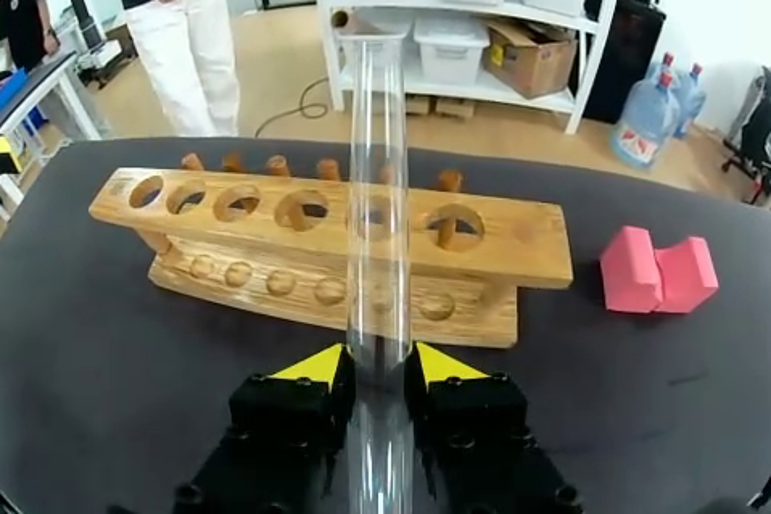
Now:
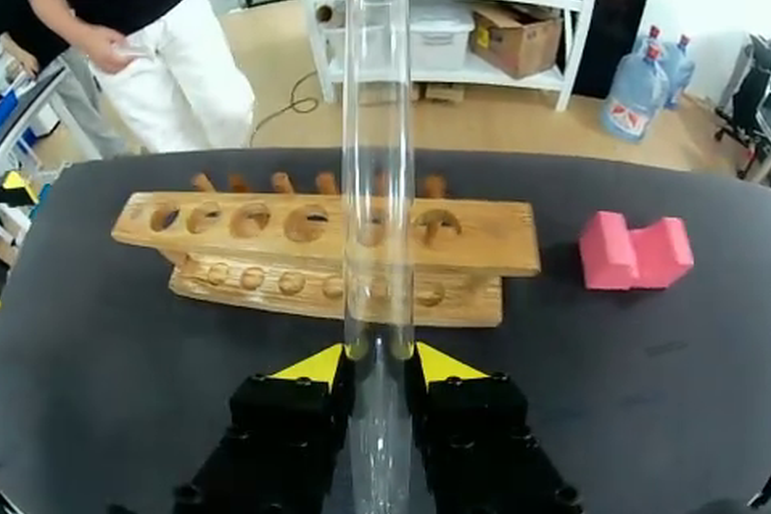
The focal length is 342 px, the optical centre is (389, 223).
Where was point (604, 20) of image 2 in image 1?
[618, 44]
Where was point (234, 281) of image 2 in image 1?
[217, 275]
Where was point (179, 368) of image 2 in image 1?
[151, 366]
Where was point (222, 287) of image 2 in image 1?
[205, 281]
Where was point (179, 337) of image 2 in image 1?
[154, 332]
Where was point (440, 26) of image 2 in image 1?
[454, 40]
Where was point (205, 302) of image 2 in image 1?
[185, 296]
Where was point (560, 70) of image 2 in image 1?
[572, 92]
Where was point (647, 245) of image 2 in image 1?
[672, 266]
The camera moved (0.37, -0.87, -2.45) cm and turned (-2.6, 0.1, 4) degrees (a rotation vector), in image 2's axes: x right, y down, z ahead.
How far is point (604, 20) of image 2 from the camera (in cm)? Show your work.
In image 1: (618, 44)
Lens distortion: too large to triangulate
Depth ~ 112.3 cm
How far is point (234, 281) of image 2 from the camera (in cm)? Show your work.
In image 1: (217, 275)
Lens distortion: too large to triangulate
Depth ~ 21.7 cm
